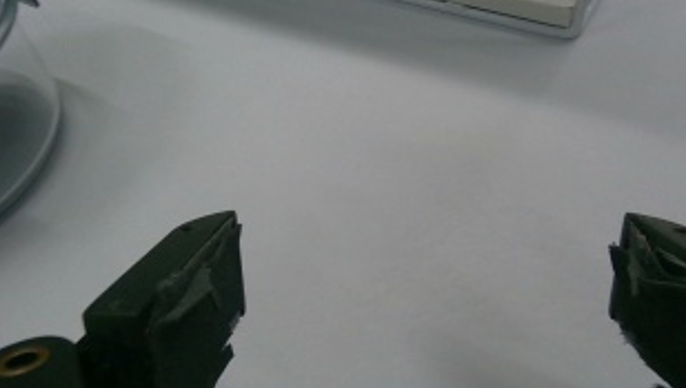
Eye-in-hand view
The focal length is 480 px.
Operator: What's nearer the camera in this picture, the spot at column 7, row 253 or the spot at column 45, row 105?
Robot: Pretty sure it's the spot at column 7, row 253.
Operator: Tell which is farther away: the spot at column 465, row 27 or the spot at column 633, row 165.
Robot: The spot at column 465, row 27 is further away.
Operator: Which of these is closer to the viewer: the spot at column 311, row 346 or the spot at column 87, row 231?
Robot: Looks like the spot at column 311, row 346.
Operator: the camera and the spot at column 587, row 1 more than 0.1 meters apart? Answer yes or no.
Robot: yes
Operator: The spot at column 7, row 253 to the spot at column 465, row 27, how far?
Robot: Roughly 0.218 meters.
